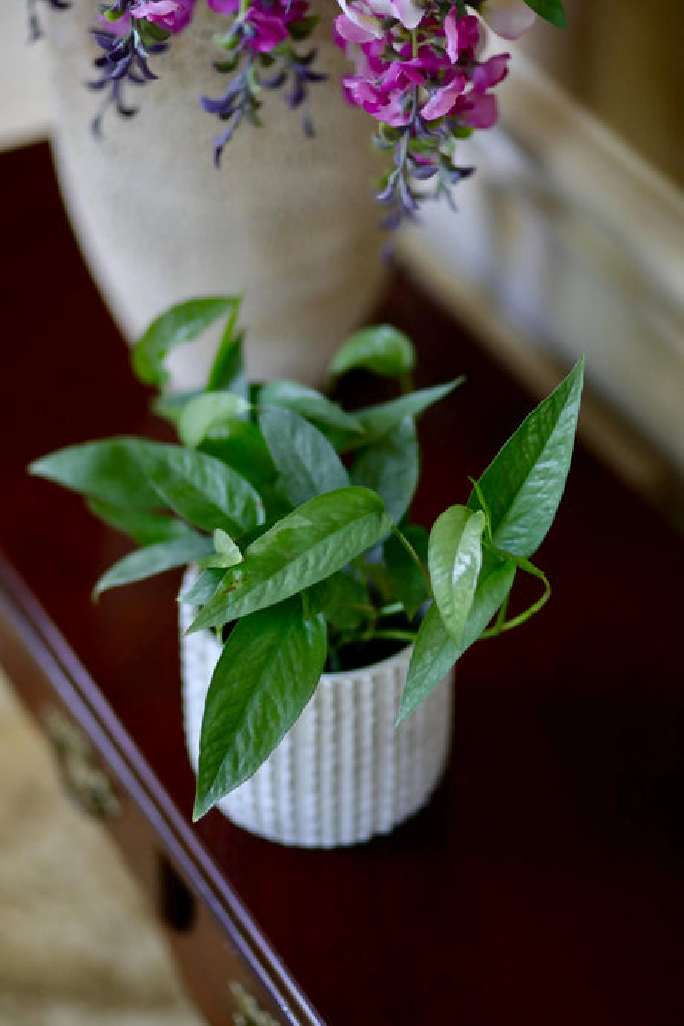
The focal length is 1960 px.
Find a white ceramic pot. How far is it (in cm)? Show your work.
Position in the image: (332, 754)
Edges: (186, 730), (442, 772)
Size in the image = sqrt((442 - 186)**2 + (772 - 730)**2) = 259 px
Real size ~ 11.4 cm
Distance from the camera = focal length * real size / size in the image = 1960 * 11.4 / 259 = 86.3 cm
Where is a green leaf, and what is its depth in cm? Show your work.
Position in the image: (256, 696)
Edges: (195, 818), (301, 604)
Size in the image = sqrt((301 - 195)**2 + (818 - 604)**2) = 239 px
Real size ~ 9.3 cm
Distance from the camera = focal length * real size / size in the image = 1960 * 9.3 / 239 = 76.3 cm
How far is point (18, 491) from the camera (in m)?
1.084
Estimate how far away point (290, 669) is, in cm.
76.9
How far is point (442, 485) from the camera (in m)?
1.075
